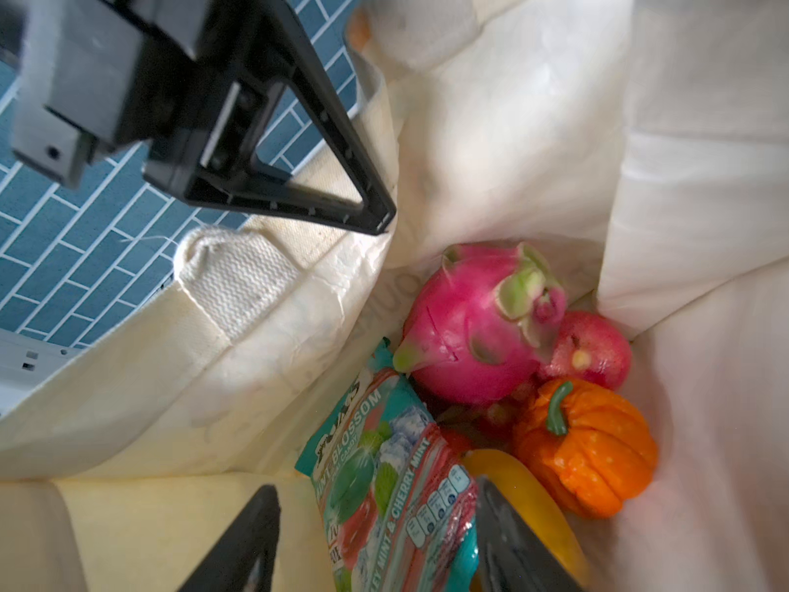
- If the magenta dragon fruit at (467, 328) drifted to the left in the image and the orange fruit at (590, 450) didn't move, would the two get closer horizontally?
(a) no
(b) yes
- a
- If this photo were mirrored horizontally, would the magenta dragon fruit at (467, 328) appear to the right or left of the orange fruit at (590, 450)?
(a) right
(b) left
- a
